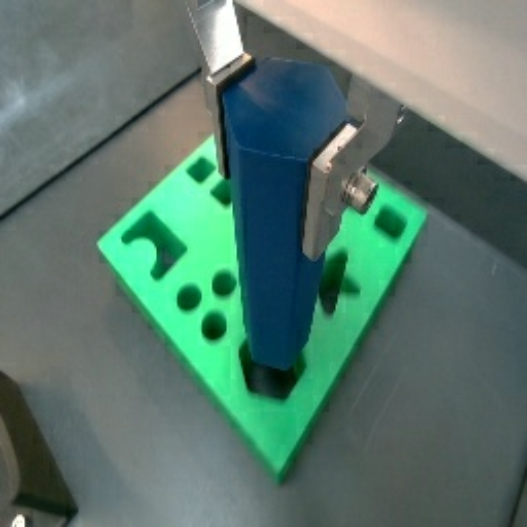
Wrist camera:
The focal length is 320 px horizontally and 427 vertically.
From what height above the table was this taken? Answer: 287 millimeters
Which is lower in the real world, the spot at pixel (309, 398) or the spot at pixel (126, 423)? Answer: the spot at pixel (126, 423)
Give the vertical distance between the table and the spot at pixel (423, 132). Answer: 57 millimeters
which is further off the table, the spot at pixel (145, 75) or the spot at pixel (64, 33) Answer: the spot at pixel (64, 33)
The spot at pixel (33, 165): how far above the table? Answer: 18 millimeters
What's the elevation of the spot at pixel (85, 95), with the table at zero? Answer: 37 millimeters
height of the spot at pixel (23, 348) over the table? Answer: 0 millimeters
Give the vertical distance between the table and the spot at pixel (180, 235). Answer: 47 millimeters
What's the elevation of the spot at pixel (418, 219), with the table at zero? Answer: 48 millimeters
